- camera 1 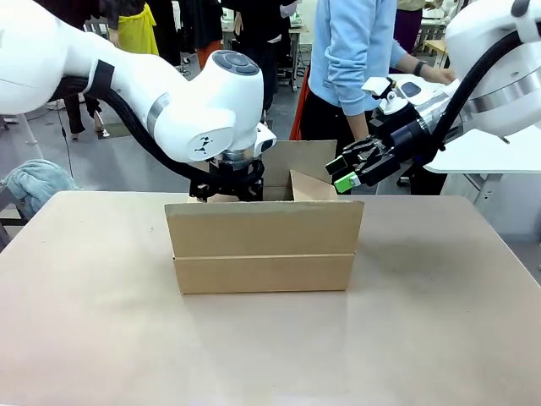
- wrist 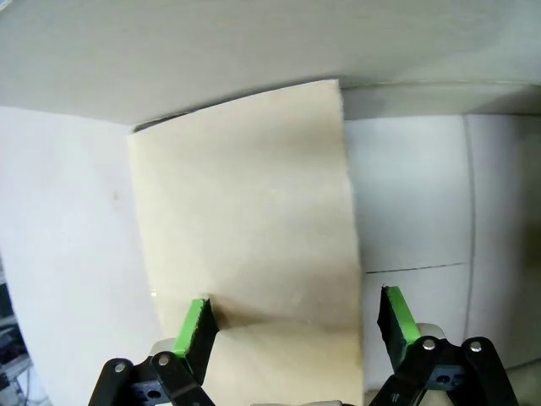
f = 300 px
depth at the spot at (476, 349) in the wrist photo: 8.1cm
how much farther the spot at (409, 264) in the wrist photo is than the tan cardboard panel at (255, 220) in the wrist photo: 9.1cm
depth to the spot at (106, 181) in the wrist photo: 28.5cm
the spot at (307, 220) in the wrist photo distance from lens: 13.4cm
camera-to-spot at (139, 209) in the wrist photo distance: 16.2cm
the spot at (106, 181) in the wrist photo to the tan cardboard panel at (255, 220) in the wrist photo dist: 22.5cm
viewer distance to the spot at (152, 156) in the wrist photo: 15.5cm
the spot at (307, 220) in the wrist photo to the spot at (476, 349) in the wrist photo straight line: 8.7cm
